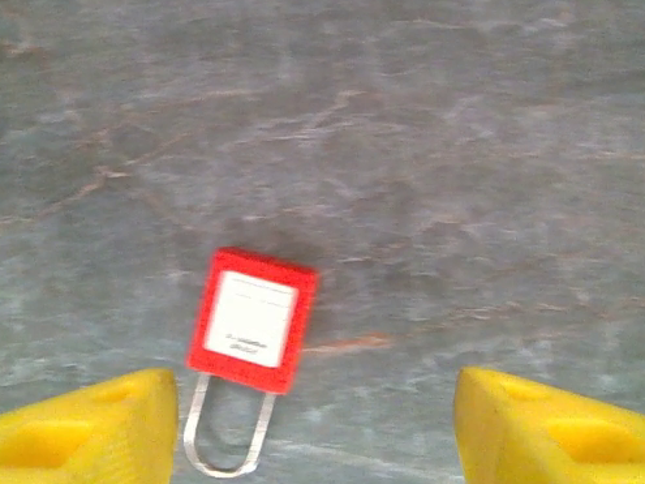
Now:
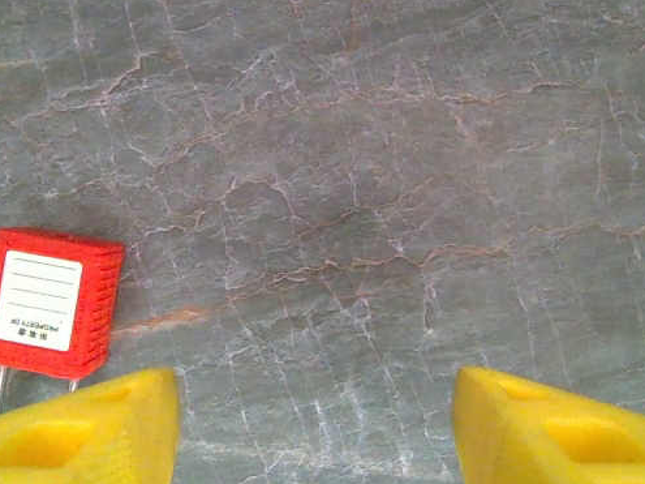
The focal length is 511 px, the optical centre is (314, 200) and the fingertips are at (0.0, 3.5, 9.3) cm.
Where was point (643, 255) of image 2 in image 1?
out of view
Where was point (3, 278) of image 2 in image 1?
[220, 296]
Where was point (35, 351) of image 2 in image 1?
[244, 365]
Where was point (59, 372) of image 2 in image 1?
[264, 386]
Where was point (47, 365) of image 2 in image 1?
[254, 379]
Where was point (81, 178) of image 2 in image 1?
[281, 204]
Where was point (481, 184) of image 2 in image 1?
out of view
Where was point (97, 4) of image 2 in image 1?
[307, 43]
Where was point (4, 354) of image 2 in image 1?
[215, 364]
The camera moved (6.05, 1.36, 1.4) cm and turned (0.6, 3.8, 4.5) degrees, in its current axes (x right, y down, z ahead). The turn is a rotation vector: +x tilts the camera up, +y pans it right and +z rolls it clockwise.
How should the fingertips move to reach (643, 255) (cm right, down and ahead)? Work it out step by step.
Match in image 1: out of view, so can't triangulate
Depth ≈ 17.7 cm
Right of the camera = (x - centre x) · depth / focal length = (643 - 314) · 17.7 / 511 = 11.4 cm
Down from the camera = (y - centre y) · depth / focal length = (255 - 200) · 17.7 / 511 = 1.9 cm
From the fingertips = (right, down, depth) - fingertips = (11.4, 1.9, 17.7) - (0.0, 3.5, 9.3) = (11.4, -1.6, 8.4) cm
Would the fingertips close on that exact spot? no
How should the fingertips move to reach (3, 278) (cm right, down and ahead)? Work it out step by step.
Match in image 1: (220, 296)
Lens distortion: small
Corrected for the turn = (220, 296) rotated by (-0.6, -3.8, -4.5) degrees = (192, 311)
Shift in x = 192 - 3 = 189 px
Pixels from centre = 192 - 314 = -122 px
Depth = (focal length · move right - pixels from centre · move ahead) / shift = (511 · 6.05 - (-122) · 1.4) / 189 = (3091.55 - (-170.8)) / 189 = 3262.35 / 189 = 17.3 cm
Right of the camera = (x - centre x) · depth / focal length = (3 - 314) · 17.3 / 511 = -10.5 cm
Down from the camera = (y - centre y) · depth / focal length = (278 - 200) · 17.3 / 511 = 2.6 cm
From the fingertips = (right, down, depth) - fingertips = (-10.5, 2.6, 17.3) - (0.0, 3.5, 9.3) = (-10.5, -0.9, 8.0) cm
Would the fingertips close on that exact spot? no
